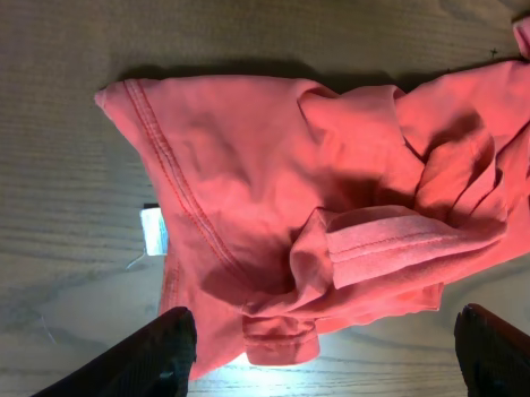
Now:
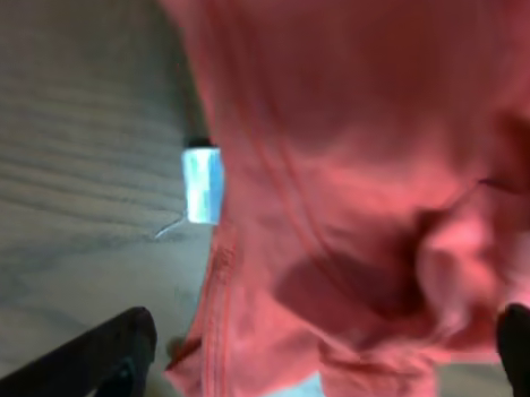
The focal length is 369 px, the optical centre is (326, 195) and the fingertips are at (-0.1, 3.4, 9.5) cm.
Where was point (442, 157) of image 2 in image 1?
[294, 196]
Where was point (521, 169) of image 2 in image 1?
[345, 198]
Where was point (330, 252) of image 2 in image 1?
[235, 260]
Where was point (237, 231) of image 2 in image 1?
[178, 255]
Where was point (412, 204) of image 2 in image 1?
[286, 226]
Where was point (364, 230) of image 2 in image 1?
[257, 245]
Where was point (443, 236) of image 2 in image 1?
[300, 242]
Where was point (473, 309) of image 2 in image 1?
[327, 285]
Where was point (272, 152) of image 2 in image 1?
[189, 204]
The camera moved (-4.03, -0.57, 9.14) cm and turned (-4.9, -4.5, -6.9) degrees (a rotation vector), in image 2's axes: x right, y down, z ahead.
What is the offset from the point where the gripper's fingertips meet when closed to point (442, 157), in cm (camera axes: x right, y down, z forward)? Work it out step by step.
Same point in image 1: (294, 196)
Lens distortion: small
Corrected for the turn = (294, 196) rotated by (4.9, 4.5, 6.9) degrees = (325, 162)
Disparity in x = 325 - 442 = -117 px
Pixels from centre = 325 - 326 = -1 px
Depth = (focal length × move right - pixels from centre × move ahead) / disparity = (369 × (-4.03) - (-1) × 9.14) / (-117) = (-1487.07 - (-9.14)) / (-117) = -1477.93 / (-117) = 12.6 cm
Right of the camera = (x - centre x) × depth / focal length = (442 - 326) × 12.6 / 369 = 4.0 cm
Down from the camera = (y - centre y) × depth / focal length = (157 - 195) × 12.6 / 369 = -1.3 cm
Offset = (right, down, depth) - fingertips = (4.0, -1.3, 12.6) - (-0.1, 3.4, 9.5) = (4.1, -4.7, 3.1) cm
Would closing now pinch that exact spot? no
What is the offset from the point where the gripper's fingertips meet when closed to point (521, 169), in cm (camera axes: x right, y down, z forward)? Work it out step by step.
Same point in image 1: (345, 198)
Lens distortion: small
Corrected for the turn = (345, 198) rotated by (4.9, 4.5, 6.9) degrees = (376, 170)
Disparity in x = 376 - 521 = -145 px
Pixels from centre = 376 - 326 = 50 px
Depth = (focal length × move right - pixels from centre × move ahead) / disparity = (369 × (-4.03) - 50 × 9.14) / (-145) = (-1487.07 - 457) / (-145) = -1944.07 / (-145) = 13.4 cm
Right of the camera = (x - centre x) × depth / focal length = (521 - 326) × 13.4 / 369 = 7.1 cm
Down from the camera = (y - centre y) × depth / focal length = (169 - 195) × 13.4 / 369 = -0.9 cm
Offset = (right, down, depth) - fingertips = (7.1, -0.9, 13.4) - (-0.1, 3.4, 9.5) = (7.2, -4.3, 3.9) cm
Would closing now pinch that exact spot? no
